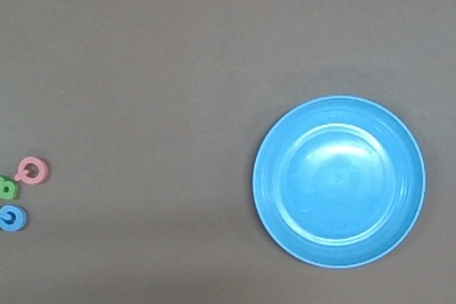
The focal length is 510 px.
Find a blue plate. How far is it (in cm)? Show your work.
Location: (340, 177)
Endpoints: (253, 181), (424, 181)
Span in pixels = 424 - 253 = 171 px
True span ~ 19.7 cm
Depth = focal length * true span / span in pixels = 510 * 19.7 / 171 = 58.8 cm
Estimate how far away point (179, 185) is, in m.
0.62
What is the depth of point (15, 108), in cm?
61.1
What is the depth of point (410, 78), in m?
0.61
